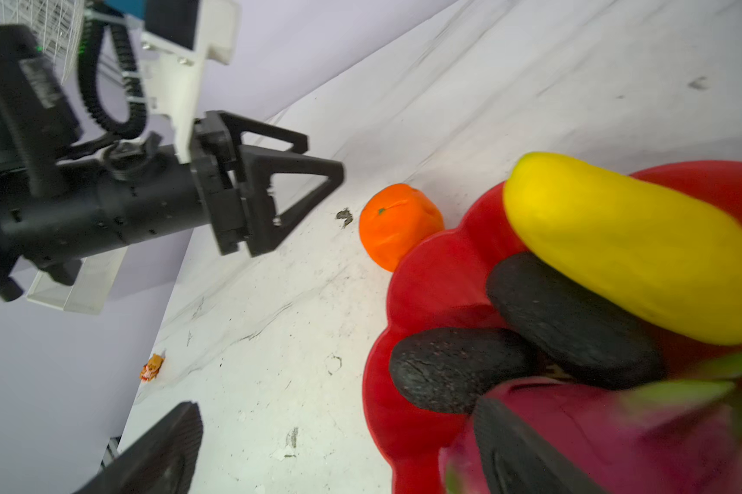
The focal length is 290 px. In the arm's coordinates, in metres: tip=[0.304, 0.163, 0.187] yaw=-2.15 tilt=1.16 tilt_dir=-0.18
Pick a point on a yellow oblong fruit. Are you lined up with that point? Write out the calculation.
Yellow oblong fruit: at (639, 241)
Where the gripper would land if it went straight down: (492, 423)
Error right in the picture ≈ 0.103 m
Error up in the picture ≈ 0.064 m
Picture right, in the arm's axes = (cos(yaw), sin(yaw)) = (cos(-2.15), sin(-2.15)) = (-0.547, -0.837)
Picture up, in the arm's axes = (-sin(yaw), cos(yaw)) = (0.837, -0.547)
Move = error right × picture right + error up × picture up = 0.103 × (-0.547, -0.837) + 0.064 × (0.837, -0.547) = (-0.003, -0.121) m
Goal = tip + move = (0.304, 0.163) + (-0.003, -0.121) = (0.301, 0.042) m
Length of the move = √((-0.003)² + (-0.121)²) = 0.121 m
Lined up (within 0.02 m)? 0.121 ≥ 0.02, so no
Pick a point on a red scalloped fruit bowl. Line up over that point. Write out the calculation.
Red scalloped fruit bowl: at (438, 281)
Where the gripper would land if it went straight down: (492, 423)
Error right in the picture ≈ -0.006 m
Error up in the picture ≈ 0.094 m
Picture right, in the arm's axes = (cos(yaw), sin(yaw)) = (cos(-2.15), sin(-2.15)) = (-0.547, -0.837)
Picture up, in the arm's axes = (-sin(yaw), cos(yaw)) = (0.837, -0.547)
Move = error right × picture right + error up × picture up = -0.006 × (-0.547, -0.837) + 0.094 × (0.837, -0.547) = (0.082, -0.046) m
Goal = tip + move = (0.304, 0.163) + (0.082, -0.046) = (0.386, 0.117) m
Length of the move = √(0.082² + (-0.046)²) = 0.094 m
Lined up already (within 0.02 m)? 0.094 ≥ 0.02, so no
